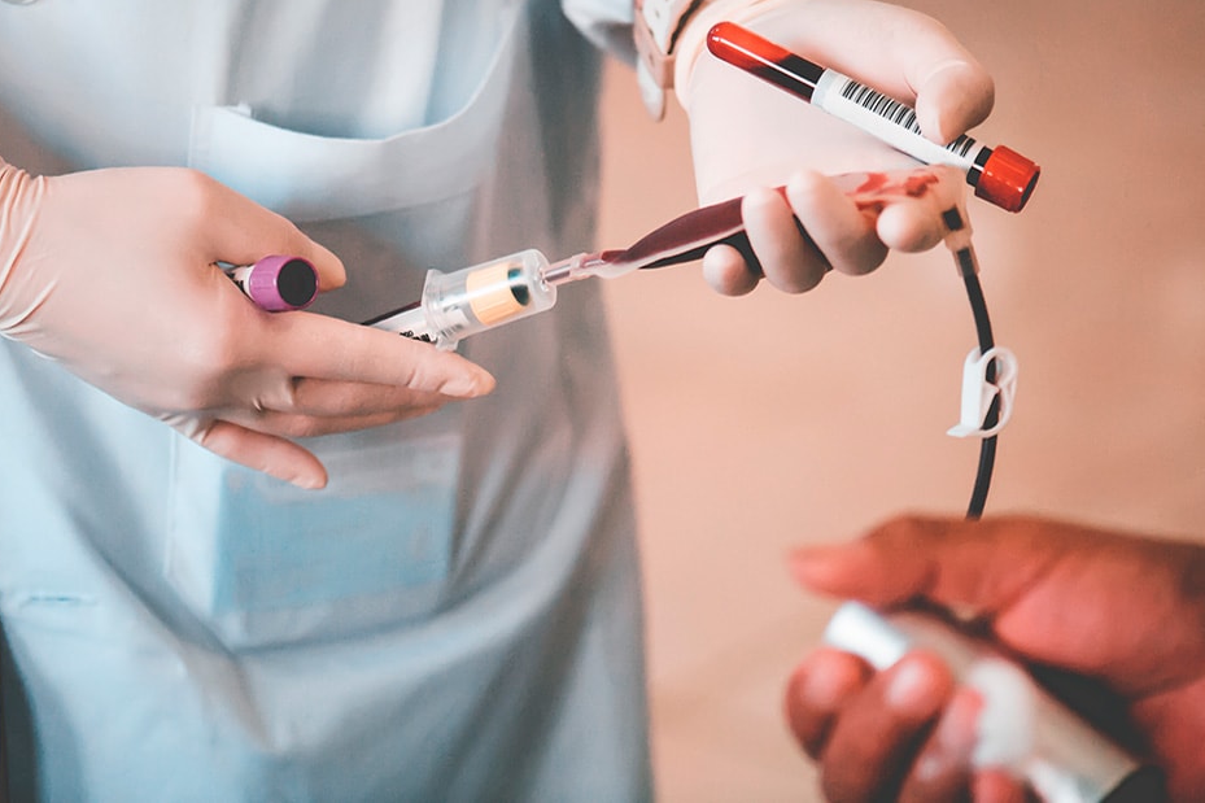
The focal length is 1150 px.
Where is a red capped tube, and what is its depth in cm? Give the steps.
Location: (878, 114)
Edge pixels: (710, 30), (1031, 192)
Size in pixels = √((1031 − 710)² + (192 − 30)²) = 360 px
Physical size ≈ 10.5 cm
Depth = focal length × physical size ÷ size in pixels = 1150 × 10.5 ÷ 360 = 33.5 cm
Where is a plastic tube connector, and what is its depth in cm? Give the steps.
Location: (475, 300)
Edge pixels: (374, 327), (545, 276)
Size in pixels = √((545 − 374)² + (327 − 276)²) = 178 px
Physical size ≈ 5.6 cm
Depth = focal length × physical size ÷ size in pixels = 1150 × 5.6 ÷ 178 = 36.2 cm
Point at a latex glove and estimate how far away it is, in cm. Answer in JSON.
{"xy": [165, 305], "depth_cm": 35.6}
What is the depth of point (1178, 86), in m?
0.399
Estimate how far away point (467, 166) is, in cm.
42.4
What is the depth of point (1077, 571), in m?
0.362
